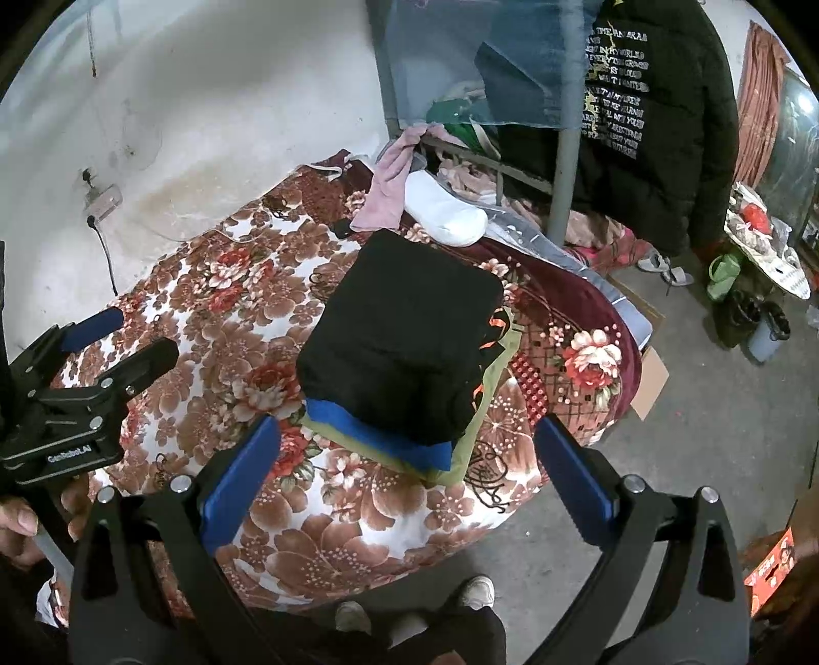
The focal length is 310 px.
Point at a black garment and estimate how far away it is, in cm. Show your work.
Position in the image: (393, 347)
Edge pixels: (327, 302), (482, 372)
Apparent span = √((482 - 327)² + (372 - 302)²) = 170 px
True span ≈ 26.2 cm
Distance from the camera = focal length × true span / apparent span = 310 × 26.2 / 170 = 47.8 cm
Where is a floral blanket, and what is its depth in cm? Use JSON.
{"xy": [333, 525], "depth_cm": 44.6}
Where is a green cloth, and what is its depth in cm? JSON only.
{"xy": [461, 453], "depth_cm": 47.2}
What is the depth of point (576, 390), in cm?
53.2
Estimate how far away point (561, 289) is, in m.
0.63
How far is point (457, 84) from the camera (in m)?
1.08
